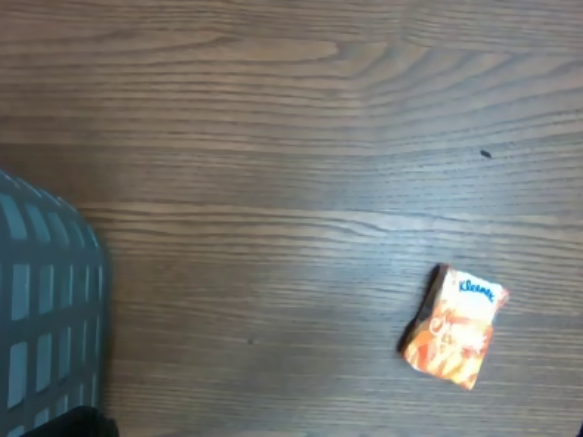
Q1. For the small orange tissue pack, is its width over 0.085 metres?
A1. nope

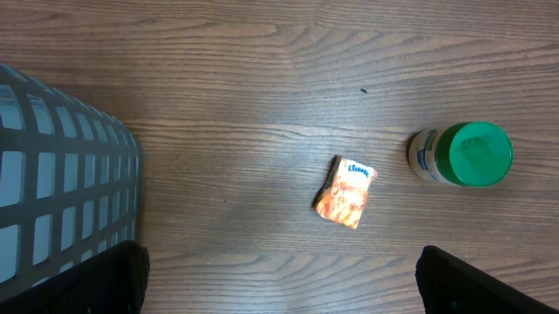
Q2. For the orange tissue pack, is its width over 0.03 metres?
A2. yep

